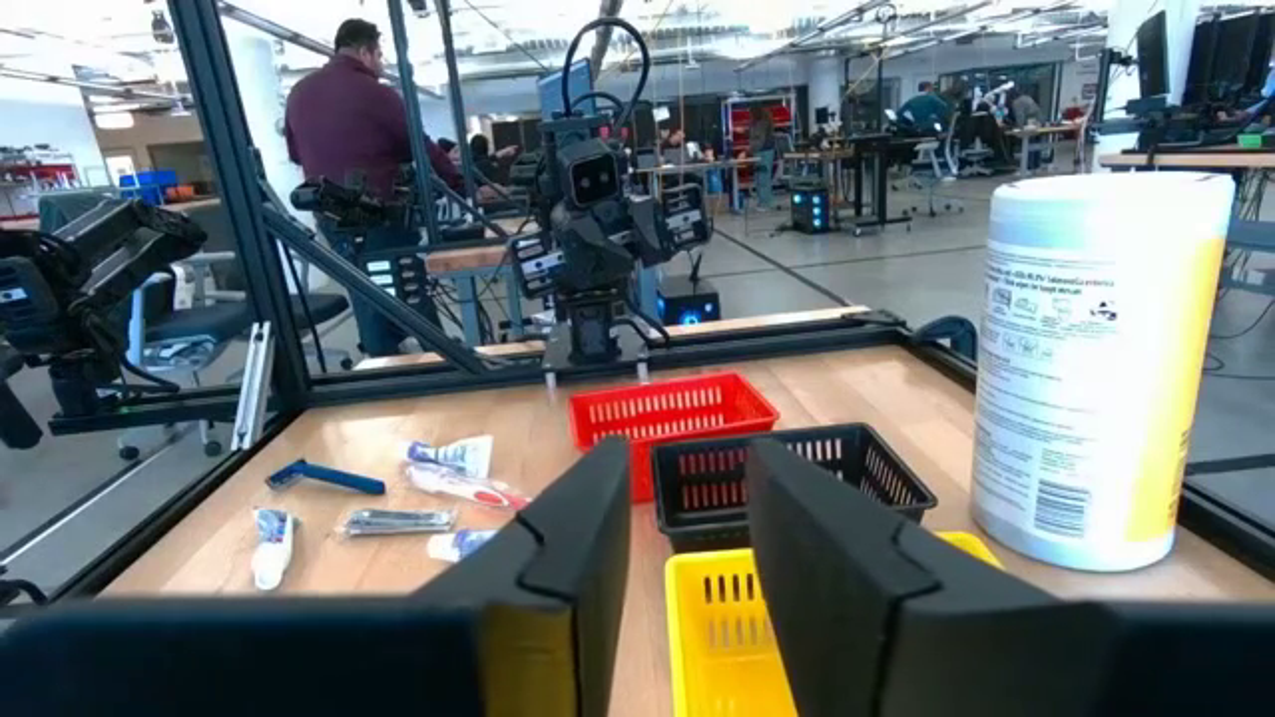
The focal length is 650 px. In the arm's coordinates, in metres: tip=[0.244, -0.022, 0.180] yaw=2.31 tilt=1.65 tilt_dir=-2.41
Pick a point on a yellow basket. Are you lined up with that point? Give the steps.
Yellow basket: pixel (724, 648)
Spot straight below the gripper: below the picture
Gap right in the picture ≈ 0.015 m
Gap up in the picture ≈ 0.176 m
Picture right, in the arm's axes = (cos(yaw), sin(yaw)) = (cos(2.31), sin(2.31)) = (-0.674, 0.739)
Picture up, in the arm's axes = (-sin(yaw), cos(yaw)) = (-0.739, -0.674)
Move = gap right × picture right + gap up × picture up = 0.015 × (-0.674, 0.739) + 0.176 × (-0.739, -0.674) = (-0.140, -0.108) m
Target = tip + move = (0.244, -0.022) + (-0.140, -0.108) = (0.104, -0.130) m
Distance to move = √((-0.140)² + (-0.108)²) = 0.177 m
Lined up (within 0.02 m)? 0.177 ≥ 0.02, so no
